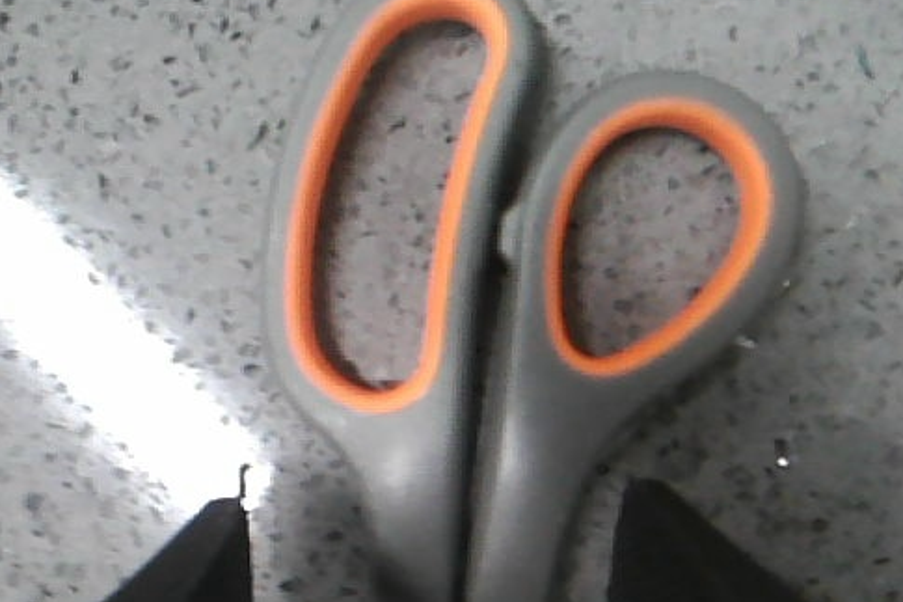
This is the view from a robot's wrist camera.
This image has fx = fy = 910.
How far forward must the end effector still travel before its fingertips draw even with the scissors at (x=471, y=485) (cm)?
2.0 cm
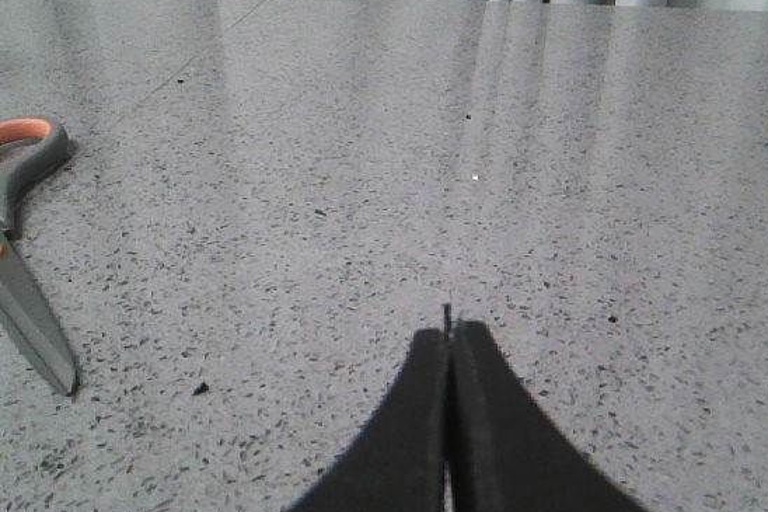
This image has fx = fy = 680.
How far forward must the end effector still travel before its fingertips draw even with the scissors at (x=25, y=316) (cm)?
9.5 cm
